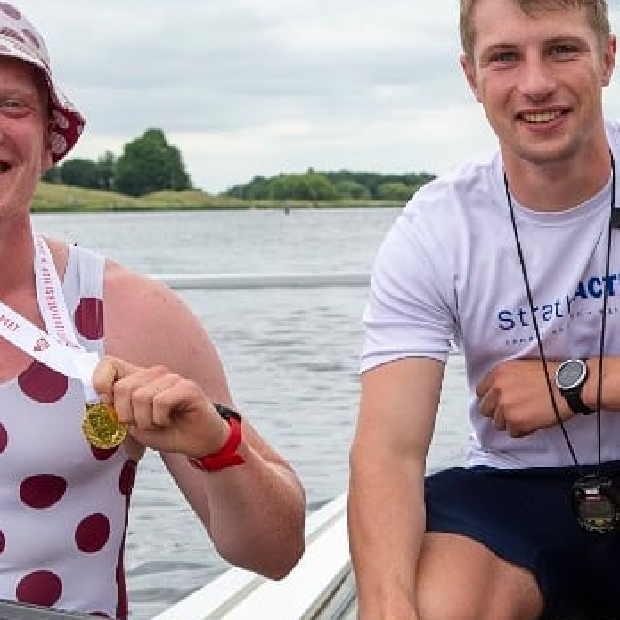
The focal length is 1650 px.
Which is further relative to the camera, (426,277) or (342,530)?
(342,530)

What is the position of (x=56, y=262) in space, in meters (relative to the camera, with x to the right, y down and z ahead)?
(-0.47, -0.09, 3.03)

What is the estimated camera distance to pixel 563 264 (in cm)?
339

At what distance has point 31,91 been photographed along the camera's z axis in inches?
115

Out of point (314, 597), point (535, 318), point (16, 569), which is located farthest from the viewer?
point (314, 597)

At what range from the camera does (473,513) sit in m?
3.41

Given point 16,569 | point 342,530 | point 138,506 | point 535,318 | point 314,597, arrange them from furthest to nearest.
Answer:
point 138,506
point 342,530
point 314,597
point 535,318
point 16,569

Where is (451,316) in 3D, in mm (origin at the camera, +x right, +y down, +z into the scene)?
(294, 13, 3452)

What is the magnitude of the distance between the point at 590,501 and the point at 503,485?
0.75 ft

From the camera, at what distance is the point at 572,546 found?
336 cm

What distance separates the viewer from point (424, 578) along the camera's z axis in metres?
3.17

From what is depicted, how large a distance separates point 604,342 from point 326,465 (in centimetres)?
858

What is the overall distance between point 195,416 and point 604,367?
1.04m

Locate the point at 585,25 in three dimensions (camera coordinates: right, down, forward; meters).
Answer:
(0.55, -0.56, 3.33)

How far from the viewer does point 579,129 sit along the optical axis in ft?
10.8

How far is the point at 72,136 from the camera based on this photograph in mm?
3071

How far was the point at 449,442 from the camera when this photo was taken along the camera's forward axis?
1261cm

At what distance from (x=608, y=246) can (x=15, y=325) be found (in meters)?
1.23

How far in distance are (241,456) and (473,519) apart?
0.83 meters

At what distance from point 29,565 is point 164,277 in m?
21.1

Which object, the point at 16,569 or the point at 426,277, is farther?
the point at 426,277

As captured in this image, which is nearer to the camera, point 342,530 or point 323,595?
point 323,595

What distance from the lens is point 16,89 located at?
2.90 meters
